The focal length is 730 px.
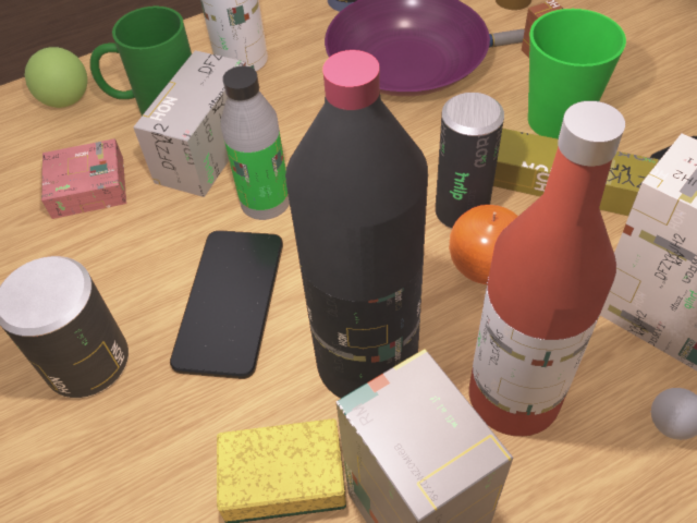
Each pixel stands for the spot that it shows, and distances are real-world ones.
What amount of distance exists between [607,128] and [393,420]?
0.200m

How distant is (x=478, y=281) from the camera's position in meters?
0.655

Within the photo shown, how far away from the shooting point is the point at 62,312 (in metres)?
0.548

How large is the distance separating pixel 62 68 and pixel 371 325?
51.4 cm

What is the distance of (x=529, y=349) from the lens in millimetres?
482

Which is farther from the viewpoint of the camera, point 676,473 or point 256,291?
point 256,291

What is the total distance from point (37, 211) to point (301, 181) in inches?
17.32

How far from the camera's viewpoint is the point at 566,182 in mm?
390

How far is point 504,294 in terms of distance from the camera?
45.9cm

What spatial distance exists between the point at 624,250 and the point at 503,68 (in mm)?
359

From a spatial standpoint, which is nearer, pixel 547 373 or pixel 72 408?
pixel 547 373

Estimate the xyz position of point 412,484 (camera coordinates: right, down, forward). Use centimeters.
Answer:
(3.5, 12.3, 40.6)

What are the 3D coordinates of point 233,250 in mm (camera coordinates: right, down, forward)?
(-111, -11, 706)

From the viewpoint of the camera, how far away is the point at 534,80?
0.742 metres

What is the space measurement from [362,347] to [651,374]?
0.851 ft

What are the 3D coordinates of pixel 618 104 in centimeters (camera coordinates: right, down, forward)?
(30.0, -17.5, 81.6)

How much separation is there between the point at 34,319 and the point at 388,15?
571 mm

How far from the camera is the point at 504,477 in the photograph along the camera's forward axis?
43.5 cm

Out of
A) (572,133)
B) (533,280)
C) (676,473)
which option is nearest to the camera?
(572,133)

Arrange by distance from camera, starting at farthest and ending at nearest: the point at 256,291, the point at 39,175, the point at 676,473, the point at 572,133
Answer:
the point at 39,175 > the point at 256,291 > the point at 676,473 > the point at 572,133

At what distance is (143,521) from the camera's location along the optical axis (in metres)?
0.561

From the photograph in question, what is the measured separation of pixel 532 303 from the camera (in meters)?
0.444
